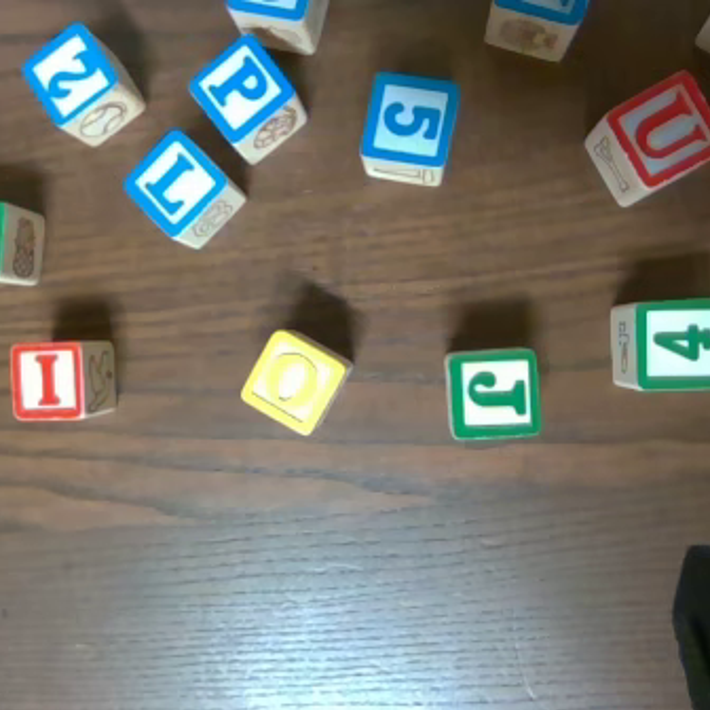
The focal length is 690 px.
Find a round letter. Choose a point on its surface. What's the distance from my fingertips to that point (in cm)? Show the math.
Where the fingertips would meet: pixel (304, 628), depth ~ 9.5 cm
Round letter: pixel (296, 381), depth ~ 24.9 cm
Forward = object depth - fingertip depth = 24.9 - 9.5 = 15.4 cm
Right of the fingertips ~ -0.3 cm
Down from the fingertips ~ -3.3 cm
Straight-line distance = sqrt(forward**2 + right**2 + down**2) = sqrt(15.4**2 + (-0.3)**2 + (-3.3)**2) = 15.8 cm
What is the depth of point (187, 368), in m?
0.29
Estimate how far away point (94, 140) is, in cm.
28.3
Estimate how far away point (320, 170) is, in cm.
27.5
